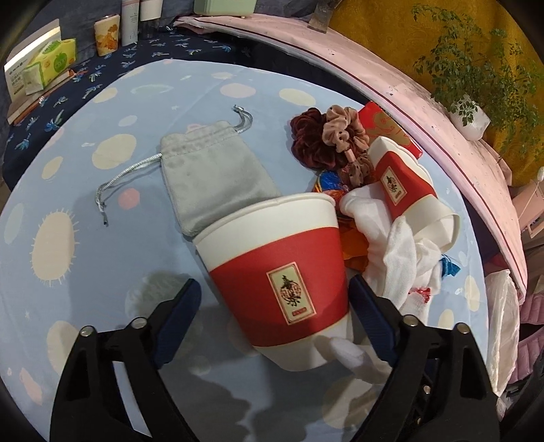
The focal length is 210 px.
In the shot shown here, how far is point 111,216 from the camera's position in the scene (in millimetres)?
121

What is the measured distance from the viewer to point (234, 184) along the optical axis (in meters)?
0.145

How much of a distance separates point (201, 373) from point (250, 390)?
30 millimetres

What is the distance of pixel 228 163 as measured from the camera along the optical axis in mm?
153

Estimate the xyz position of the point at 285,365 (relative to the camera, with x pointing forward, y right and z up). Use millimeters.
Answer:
(91, 7, -76)

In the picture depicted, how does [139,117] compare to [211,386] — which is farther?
[139,117]

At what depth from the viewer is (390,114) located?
0.307 meters

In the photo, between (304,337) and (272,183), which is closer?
(304,337)

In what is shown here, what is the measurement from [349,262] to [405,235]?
4.8cm

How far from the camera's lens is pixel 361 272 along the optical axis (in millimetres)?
141

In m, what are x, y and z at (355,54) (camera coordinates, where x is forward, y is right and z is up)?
(0.476, 0.266, 0.537)

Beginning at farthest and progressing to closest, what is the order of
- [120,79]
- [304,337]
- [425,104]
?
[425,104] > [120,79] > [304,337]

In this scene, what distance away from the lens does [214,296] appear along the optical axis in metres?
0.116

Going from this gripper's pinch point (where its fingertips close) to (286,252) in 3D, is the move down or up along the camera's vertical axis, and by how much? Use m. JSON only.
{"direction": "up", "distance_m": 0.021}

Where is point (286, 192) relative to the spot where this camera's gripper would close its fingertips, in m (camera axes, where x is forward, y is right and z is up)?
(0.033, 0.011, 0.057)

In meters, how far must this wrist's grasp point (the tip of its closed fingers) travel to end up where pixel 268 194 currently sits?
0.055

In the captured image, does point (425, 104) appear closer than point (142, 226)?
No

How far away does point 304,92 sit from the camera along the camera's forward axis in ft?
0.858

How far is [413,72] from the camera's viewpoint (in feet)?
1.998

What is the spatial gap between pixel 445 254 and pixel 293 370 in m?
0.216

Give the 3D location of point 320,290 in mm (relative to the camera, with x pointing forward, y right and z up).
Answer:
(93, 23, -33)

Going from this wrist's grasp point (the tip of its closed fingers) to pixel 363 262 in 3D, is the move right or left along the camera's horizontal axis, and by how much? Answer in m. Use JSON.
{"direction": "right", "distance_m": 0.065}

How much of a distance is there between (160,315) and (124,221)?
0.086 m

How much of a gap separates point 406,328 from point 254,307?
0.069 meters

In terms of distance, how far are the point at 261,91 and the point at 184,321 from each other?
10.59 inches

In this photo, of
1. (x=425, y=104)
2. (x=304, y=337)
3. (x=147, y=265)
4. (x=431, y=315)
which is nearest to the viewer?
(x=304, y=337)

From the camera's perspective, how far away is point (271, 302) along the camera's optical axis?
0.091m
